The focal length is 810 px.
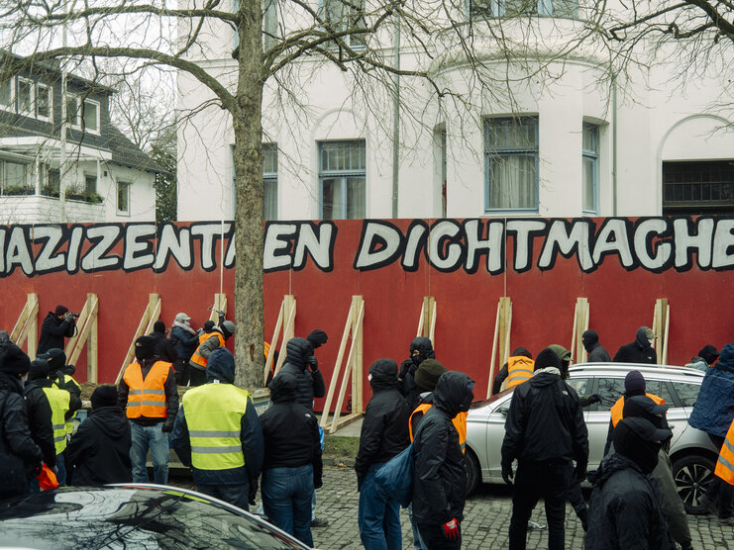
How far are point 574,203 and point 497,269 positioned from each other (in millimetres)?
2978

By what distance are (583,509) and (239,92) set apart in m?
7.47

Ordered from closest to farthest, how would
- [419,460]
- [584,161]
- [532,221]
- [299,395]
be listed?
[419,460] < [299,395] < [532,221] < [584,161]

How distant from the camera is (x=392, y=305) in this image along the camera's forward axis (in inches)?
552

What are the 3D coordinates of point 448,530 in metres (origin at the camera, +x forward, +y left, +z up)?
(5.44, -0.55, -1.73)

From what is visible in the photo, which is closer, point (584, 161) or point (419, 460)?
point (419, 460)

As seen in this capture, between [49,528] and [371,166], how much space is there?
14983 millimetres

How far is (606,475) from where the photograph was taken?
14.2 ft

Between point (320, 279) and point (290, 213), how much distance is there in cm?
465

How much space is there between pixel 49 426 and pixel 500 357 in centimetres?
816

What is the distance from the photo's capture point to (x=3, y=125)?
1156 centimetres

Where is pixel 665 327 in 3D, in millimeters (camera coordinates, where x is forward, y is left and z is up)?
(13064, -4820, -857)

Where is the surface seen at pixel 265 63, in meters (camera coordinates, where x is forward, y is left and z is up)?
(12.10, 1.52, 3.18)

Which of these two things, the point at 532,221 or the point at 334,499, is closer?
the point at 334,499

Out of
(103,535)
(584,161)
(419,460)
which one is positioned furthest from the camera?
(584,161)

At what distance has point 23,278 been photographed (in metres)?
15.6

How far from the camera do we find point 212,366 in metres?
6.47

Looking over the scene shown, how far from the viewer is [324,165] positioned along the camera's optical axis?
61.6 ft

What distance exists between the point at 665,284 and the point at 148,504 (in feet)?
36.4

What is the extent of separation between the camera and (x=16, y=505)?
12.9 ft

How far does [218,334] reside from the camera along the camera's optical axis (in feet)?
38.3

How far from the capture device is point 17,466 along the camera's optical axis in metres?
6.65

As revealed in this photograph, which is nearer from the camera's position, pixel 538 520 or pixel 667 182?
pixel 538 520
